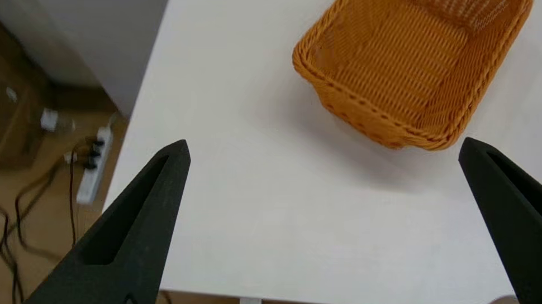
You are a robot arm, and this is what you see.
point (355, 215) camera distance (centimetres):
39.7
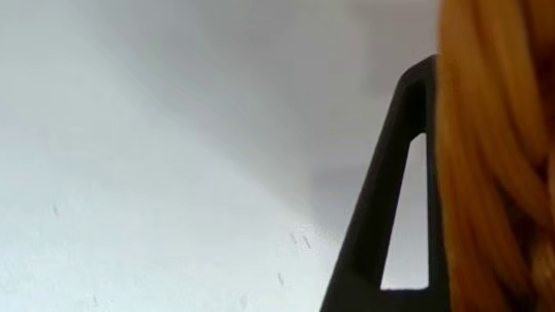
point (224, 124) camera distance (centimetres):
18.8
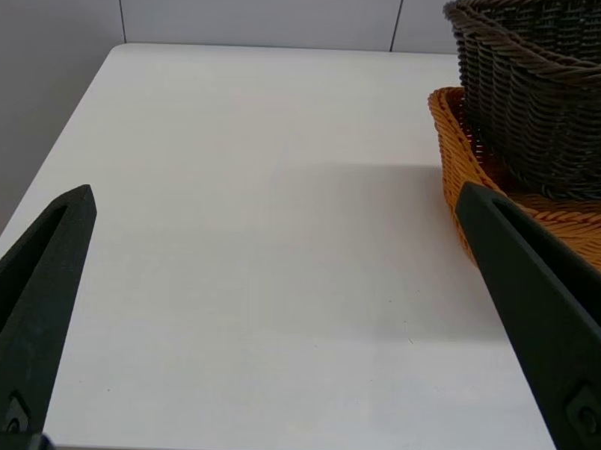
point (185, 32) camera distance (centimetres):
68.1
